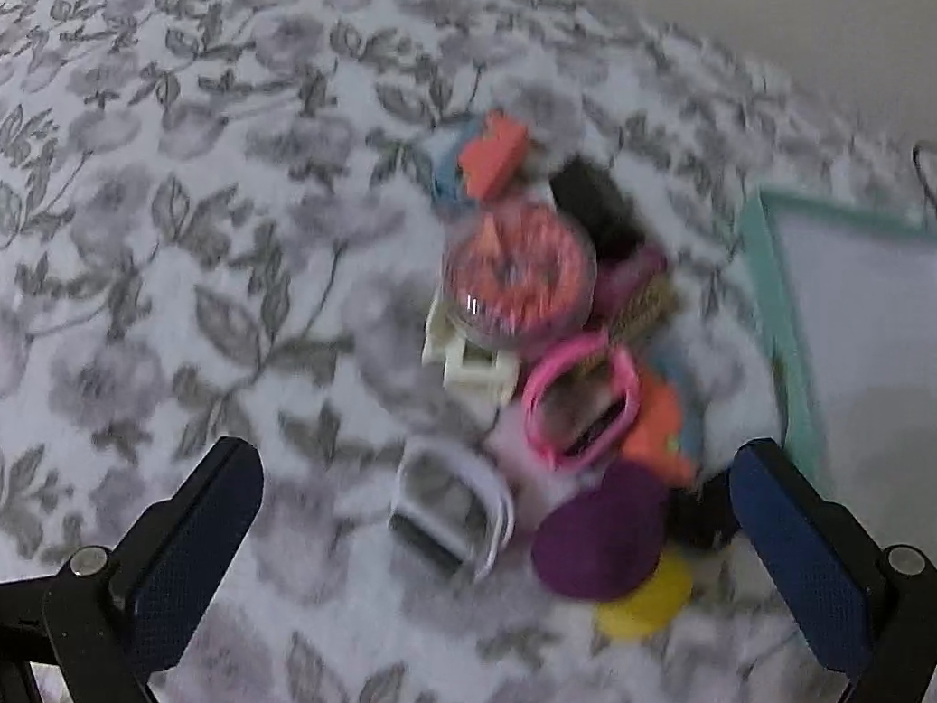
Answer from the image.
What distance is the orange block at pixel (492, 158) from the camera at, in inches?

13.0

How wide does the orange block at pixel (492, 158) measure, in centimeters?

3.4

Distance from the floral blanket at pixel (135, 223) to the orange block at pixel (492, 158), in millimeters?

227

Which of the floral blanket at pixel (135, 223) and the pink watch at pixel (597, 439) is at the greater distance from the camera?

floral blanket

